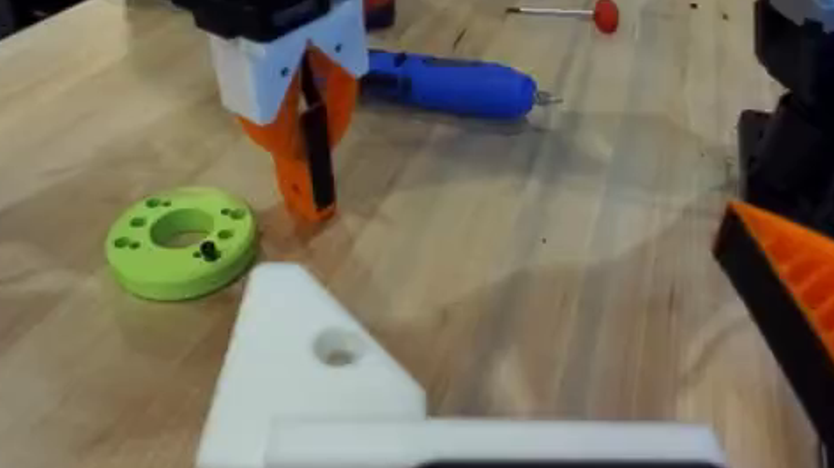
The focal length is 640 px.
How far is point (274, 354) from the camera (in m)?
0.125
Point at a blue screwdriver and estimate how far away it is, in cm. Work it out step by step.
Position in the image: (458, 87)
Edges: (457, 113), (463, 60)
Span in pixels = sqrt((463 - 457)**2 + (113 - 60)**2) = 53 px
True span ~ 4.4 cm
Depth = focal length * true span / span in pixels = 640 * 4.4 / 53 = 53.1 cm
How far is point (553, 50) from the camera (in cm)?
67.0
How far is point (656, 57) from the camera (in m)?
0.663
